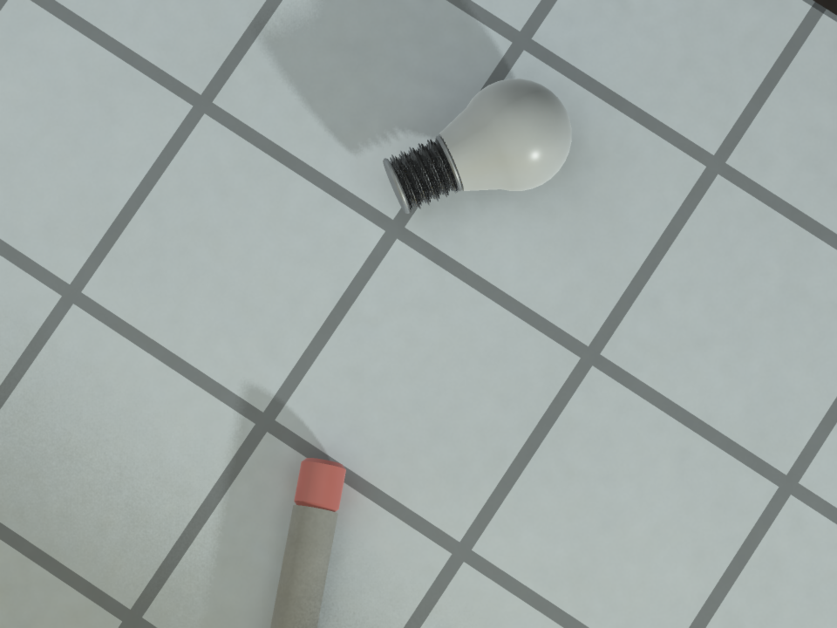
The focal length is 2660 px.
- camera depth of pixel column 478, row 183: 23.3 inches
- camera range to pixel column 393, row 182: 23.3 inches
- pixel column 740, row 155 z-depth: 24.0 inches
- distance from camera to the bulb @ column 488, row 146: 23.1 inches
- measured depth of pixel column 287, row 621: 23.0 inches
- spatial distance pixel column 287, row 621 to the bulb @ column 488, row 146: 4.5 inches
